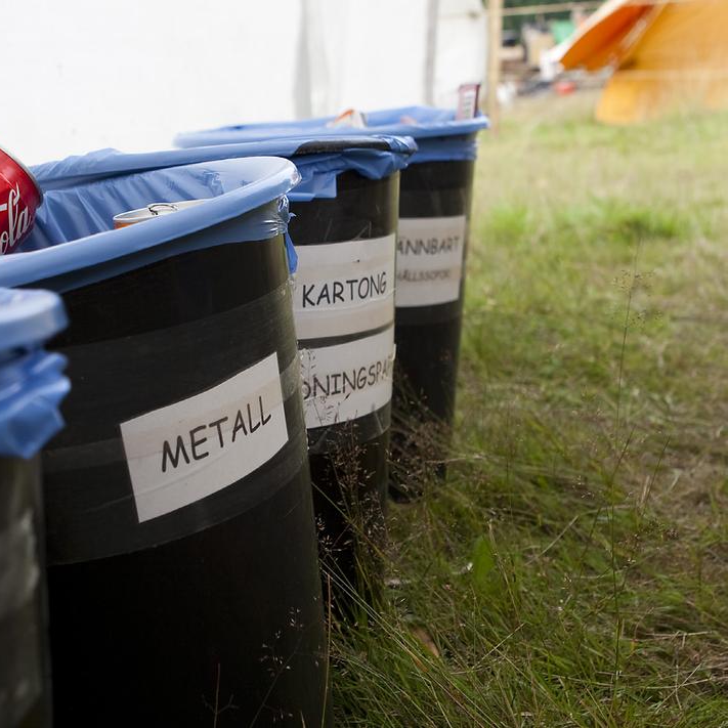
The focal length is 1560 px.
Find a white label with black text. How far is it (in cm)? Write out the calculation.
Pixel: (204, 440)
Endpoints: (132, 486), (280, 390)
Span in pixels = √((280 - 132)² + (486 - 390)²) = 176 px
Real span ≈ 13.0 cm
Depth = focal length × real span / span in pixels = 1560 × 13.0 / 176 = 115.2 cm
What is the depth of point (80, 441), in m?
1.12
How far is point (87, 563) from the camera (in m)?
1.15
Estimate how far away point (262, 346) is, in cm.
119.7
